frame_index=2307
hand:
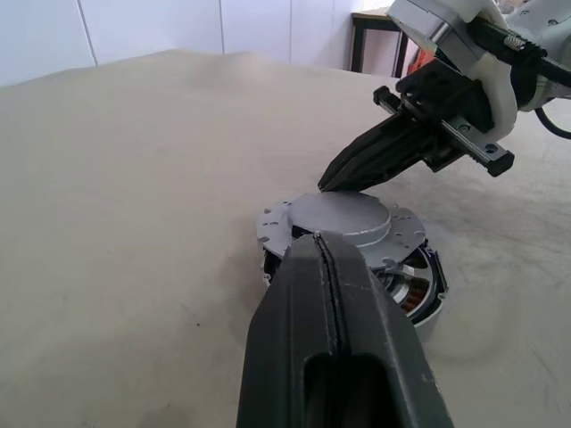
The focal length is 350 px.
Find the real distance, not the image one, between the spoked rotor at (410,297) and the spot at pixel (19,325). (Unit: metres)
0.169
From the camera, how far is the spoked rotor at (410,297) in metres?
0.151
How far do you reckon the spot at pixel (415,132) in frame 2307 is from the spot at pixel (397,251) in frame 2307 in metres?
0.079
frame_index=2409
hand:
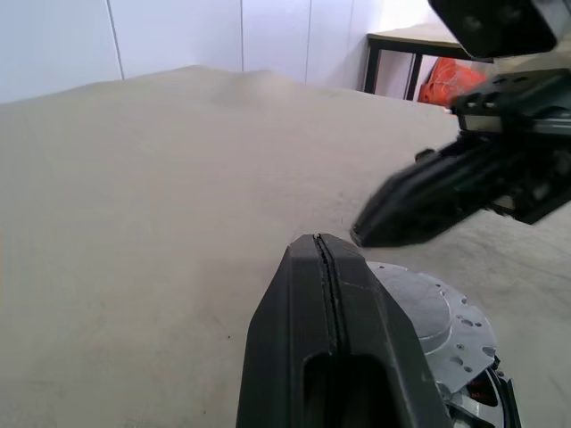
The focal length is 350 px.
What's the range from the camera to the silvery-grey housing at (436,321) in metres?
0.132
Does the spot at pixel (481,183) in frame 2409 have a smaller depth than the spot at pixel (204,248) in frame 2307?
Yes
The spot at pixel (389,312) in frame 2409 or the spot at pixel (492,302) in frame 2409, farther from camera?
spot at pixel (492,302) in frame 2409
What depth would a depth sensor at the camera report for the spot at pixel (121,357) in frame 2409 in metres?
0.147
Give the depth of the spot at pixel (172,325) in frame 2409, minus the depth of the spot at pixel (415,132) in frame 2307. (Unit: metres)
-0.037
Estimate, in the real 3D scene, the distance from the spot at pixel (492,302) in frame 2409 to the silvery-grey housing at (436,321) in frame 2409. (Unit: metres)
0.067
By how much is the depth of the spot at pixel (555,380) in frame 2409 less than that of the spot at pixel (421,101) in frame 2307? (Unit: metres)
0.046
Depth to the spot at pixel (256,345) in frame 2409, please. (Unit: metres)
0.063
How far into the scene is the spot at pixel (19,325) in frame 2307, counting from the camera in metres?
0.151
